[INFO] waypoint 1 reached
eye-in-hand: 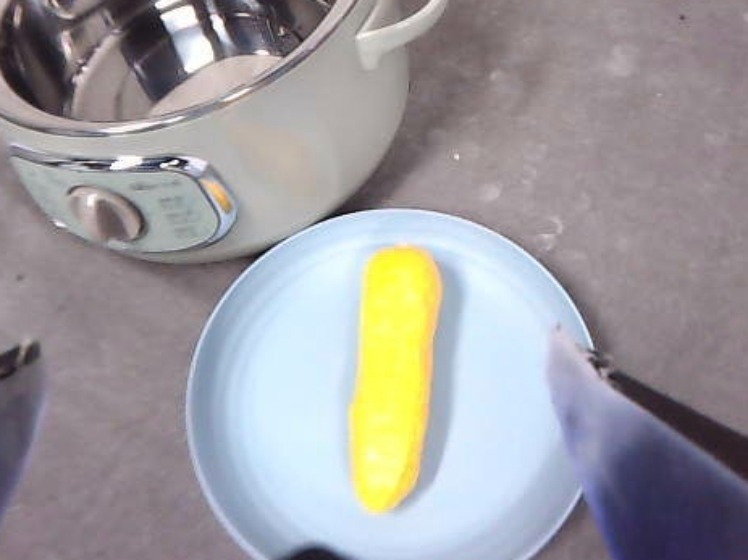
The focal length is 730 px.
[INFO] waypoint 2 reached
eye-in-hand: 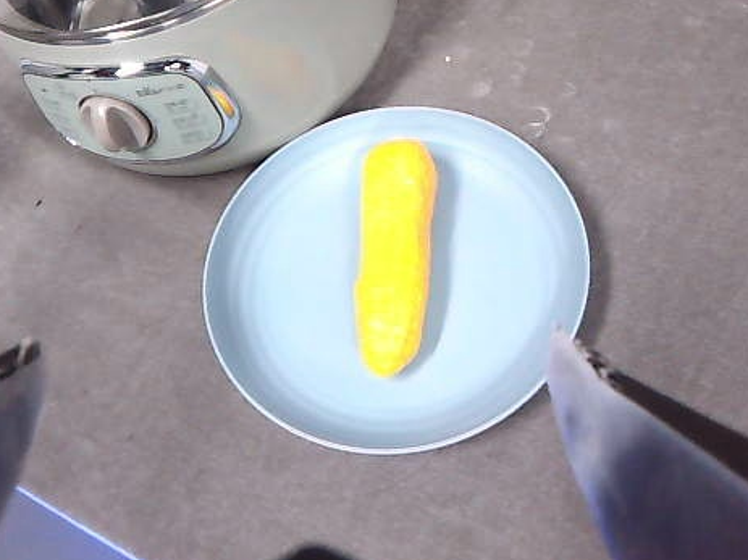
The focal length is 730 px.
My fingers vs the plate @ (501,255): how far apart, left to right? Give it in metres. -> Right by 0.105 metres.
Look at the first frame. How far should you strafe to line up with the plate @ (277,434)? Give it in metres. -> Left by 0.013 metres.
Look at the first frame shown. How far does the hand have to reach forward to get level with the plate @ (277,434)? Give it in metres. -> Roughly 0.191 metres.
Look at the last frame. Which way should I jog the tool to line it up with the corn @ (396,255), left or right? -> Right.
